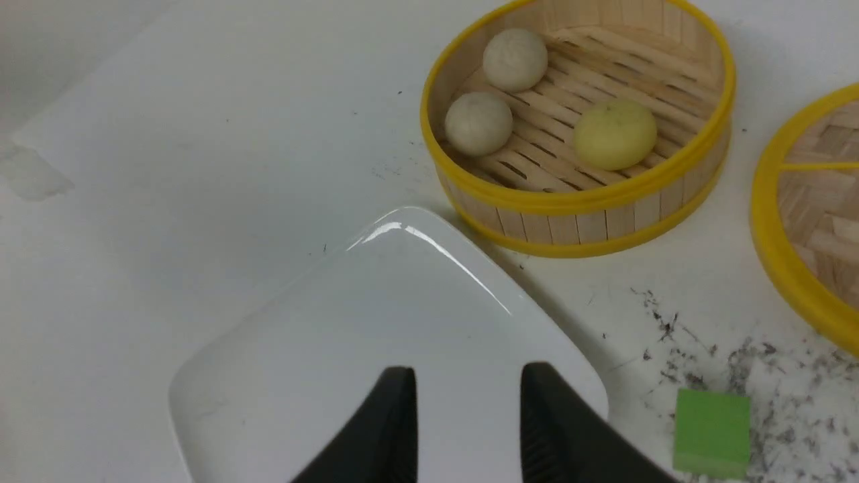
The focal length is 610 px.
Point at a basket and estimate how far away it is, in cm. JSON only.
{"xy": [636, 49], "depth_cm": 48.4}
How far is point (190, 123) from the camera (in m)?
0.646
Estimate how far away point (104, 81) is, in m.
0.747
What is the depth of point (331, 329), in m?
0.441
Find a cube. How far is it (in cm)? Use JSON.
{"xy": [711, 416], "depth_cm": 31.1}
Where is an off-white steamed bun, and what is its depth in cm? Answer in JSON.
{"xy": [478, 119], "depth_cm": 44.4}
